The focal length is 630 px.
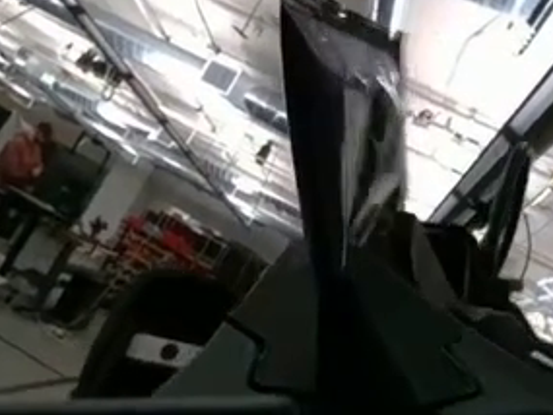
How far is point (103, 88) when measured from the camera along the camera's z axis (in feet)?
17.258

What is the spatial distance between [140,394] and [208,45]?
185.84 inches

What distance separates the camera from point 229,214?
5.472m

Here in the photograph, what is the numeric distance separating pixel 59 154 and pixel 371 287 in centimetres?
554.5

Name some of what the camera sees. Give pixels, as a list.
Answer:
- black tea sachet (344, 146)

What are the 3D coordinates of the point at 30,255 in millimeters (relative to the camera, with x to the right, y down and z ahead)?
(-2049, 391, 5256)

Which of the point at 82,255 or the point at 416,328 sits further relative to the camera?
the point at 82,255

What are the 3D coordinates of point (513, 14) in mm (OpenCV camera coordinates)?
(820, -669, 2130)

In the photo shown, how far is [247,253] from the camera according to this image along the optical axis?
17.624ft

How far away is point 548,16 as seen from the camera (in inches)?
82.46

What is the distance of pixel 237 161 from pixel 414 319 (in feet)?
17.418

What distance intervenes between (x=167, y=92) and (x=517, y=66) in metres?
3.114

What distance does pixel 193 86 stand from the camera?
5001 millimetres

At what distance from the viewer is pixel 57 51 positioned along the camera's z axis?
17.069 feet

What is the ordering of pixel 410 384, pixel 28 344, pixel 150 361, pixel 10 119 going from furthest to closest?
pixel 10 119 → pixel 28 344 → pixel 150 361 → pixel 410 384

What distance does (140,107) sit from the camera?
5.309m

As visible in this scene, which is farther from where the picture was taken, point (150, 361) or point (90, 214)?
point (90, 214)

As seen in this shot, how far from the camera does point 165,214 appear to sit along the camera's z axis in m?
5.434
